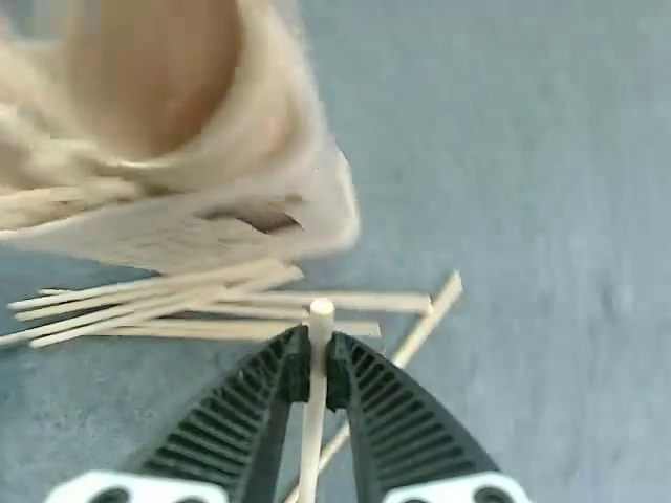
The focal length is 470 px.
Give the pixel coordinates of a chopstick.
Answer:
(315, 392)

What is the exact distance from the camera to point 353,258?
31.5 centimetres

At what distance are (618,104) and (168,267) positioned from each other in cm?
30.8

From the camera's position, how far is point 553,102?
31.4 centimetres

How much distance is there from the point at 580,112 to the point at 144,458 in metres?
0.323

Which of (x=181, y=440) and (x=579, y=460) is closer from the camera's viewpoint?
(x=181, y=440)

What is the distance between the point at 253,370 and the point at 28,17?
0.405 m

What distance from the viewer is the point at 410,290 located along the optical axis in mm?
307

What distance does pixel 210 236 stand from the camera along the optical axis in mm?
240

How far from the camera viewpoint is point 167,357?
0.319 metres

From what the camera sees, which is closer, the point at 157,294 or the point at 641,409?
the point at 641,409

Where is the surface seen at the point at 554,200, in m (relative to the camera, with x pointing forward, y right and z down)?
(0.305, 0.133, -0.033)

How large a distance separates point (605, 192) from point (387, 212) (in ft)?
0.455

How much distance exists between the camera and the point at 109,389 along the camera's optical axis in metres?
0.320

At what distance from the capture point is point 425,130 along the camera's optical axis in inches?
12.69

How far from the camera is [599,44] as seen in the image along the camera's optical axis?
0.316 m

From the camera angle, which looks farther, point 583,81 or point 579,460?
point 583,81

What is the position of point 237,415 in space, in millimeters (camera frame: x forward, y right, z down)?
(92, -21, 32)
